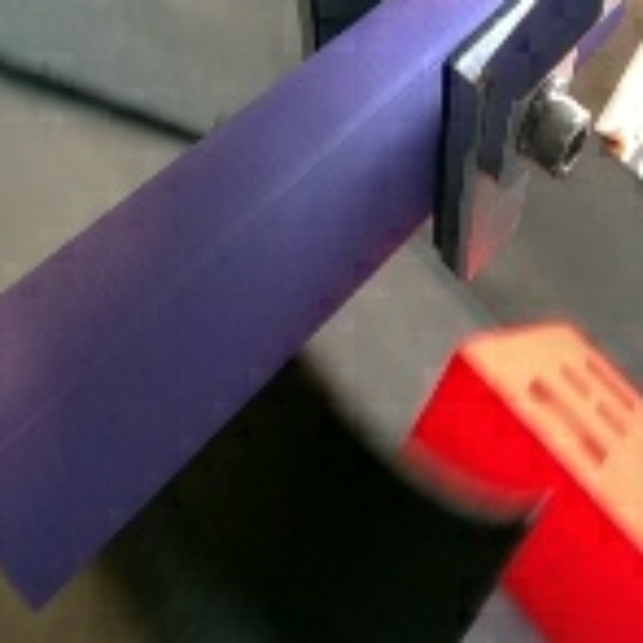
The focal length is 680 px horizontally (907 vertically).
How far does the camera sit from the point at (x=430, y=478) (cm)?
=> The camera is 15.8 cm from the point at (x=430, y=478).
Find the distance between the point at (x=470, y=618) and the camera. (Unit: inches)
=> I'd estimate 6.0 in.
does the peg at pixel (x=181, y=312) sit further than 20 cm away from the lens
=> No
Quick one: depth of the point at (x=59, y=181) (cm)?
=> The depth is 29.5 cm.
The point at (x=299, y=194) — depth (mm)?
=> Approximately 106 mm.
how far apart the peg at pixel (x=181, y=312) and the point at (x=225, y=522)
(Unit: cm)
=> 10.0 cm
